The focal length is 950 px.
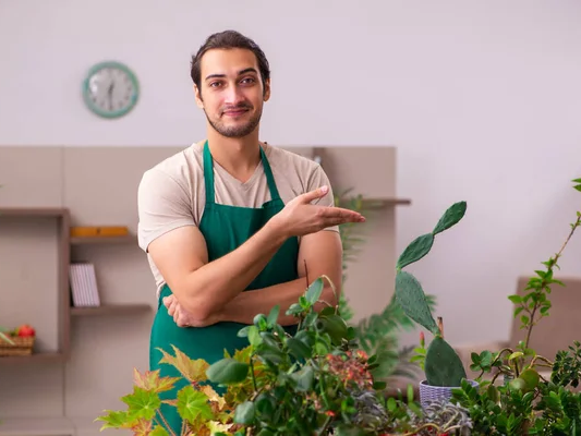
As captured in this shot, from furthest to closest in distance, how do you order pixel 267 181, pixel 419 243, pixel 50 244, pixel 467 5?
pixel 467 5 > pixel 50 244 > pixel 267 181 > pixel 419 243

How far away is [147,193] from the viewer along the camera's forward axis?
190cm

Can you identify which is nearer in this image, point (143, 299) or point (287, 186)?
point (287, 186)

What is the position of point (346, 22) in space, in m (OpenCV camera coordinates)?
(0.35, -1.25, 6.04)

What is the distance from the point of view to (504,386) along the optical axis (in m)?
1.21

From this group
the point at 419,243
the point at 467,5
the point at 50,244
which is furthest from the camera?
the point at 467,5

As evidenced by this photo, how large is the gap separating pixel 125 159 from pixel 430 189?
2.01 metres

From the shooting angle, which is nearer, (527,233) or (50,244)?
(50,244)

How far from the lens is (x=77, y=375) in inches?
209

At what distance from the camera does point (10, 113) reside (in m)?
5.54

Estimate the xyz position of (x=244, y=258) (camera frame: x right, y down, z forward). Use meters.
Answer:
(-0.08, 0.07, 1.72)

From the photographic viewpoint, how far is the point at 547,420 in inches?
46.2

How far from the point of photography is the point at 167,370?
6.21ft

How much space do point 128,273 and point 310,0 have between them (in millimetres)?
2082

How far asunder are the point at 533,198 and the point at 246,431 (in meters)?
5.68

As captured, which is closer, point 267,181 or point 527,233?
point 267,181

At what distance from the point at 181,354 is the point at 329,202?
873 millimetres

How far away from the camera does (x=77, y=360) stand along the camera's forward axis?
5308 millimetres

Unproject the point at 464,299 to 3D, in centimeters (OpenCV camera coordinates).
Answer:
(116, 54, 628)

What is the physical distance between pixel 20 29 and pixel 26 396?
2114 mm

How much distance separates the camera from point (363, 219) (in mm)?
1587

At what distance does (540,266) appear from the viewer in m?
6.23

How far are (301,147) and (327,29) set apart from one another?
3.21 feet
